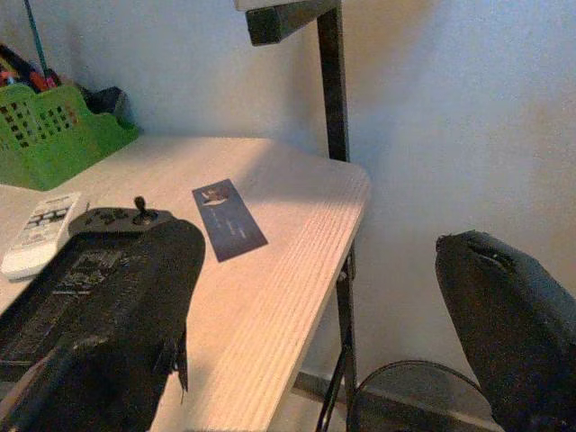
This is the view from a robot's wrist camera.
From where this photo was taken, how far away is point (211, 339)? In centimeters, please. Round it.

Around 25 cm.

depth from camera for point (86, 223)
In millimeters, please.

Around 314 mm.

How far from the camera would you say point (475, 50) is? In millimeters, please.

Around 355 mm.

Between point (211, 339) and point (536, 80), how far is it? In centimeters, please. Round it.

Around 38 cm.

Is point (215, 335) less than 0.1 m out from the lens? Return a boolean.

False

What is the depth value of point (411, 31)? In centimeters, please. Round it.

Around 36 cm.

